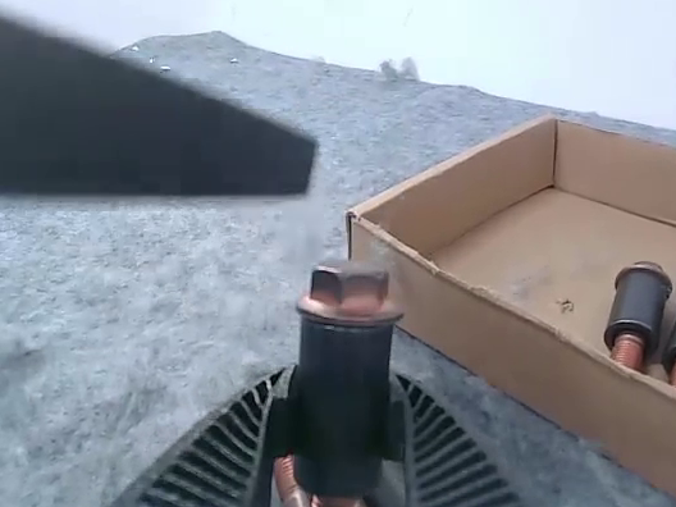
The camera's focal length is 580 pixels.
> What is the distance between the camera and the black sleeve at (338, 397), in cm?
11 cm.
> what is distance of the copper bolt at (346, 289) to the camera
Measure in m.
0.11 m.
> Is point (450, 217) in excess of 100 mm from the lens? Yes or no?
Yes.
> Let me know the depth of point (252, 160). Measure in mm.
93 mm.
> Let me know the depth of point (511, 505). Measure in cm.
8 cm.
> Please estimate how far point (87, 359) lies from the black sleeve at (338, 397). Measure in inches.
6 in.
